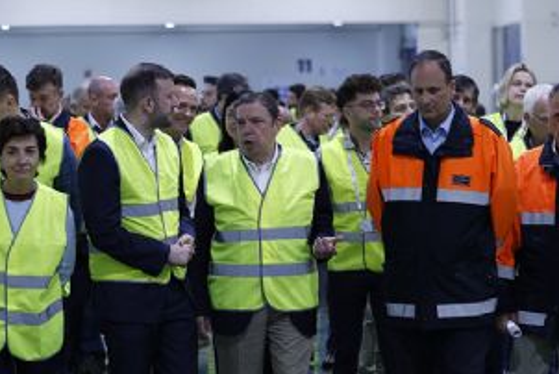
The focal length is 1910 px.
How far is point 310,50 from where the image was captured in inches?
1298

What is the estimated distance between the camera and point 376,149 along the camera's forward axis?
7.24 meters

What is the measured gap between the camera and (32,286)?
6862 mm

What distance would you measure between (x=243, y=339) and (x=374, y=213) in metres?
0.70

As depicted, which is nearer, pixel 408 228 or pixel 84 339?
pixel 408 228

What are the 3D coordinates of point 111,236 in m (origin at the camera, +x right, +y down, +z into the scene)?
(-0.62, 0.18, 7.02)

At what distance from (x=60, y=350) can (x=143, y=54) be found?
26272mm

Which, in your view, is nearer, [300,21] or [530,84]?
[530,84]

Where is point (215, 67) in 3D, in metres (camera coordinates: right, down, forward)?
(-1.10, -2.05, 32.84)

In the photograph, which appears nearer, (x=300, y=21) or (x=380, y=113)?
(x=380, y=113)

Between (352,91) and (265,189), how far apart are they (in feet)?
4.83

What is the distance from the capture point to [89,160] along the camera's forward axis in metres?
7.09

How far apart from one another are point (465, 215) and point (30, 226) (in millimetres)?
1577

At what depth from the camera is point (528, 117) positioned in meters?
8.35

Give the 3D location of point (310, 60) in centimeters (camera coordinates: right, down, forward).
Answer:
(53, -219, 3300)

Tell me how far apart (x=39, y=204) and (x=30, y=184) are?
86mm

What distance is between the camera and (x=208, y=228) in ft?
24.1

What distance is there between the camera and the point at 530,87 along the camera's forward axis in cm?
945

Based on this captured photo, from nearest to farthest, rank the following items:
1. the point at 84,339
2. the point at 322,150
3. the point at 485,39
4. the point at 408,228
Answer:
the point at 408,228 < the point at 322,150 < the point at 84,339 < the point at 485,39

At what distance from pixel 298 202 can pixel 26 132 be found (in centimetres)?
110

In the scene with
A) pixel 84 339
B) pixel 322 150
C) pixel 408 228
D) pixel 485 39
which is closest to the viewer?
pixel 408 228

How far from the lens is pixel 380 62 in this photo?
33221 mm

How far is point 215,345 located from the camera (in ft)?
24.4
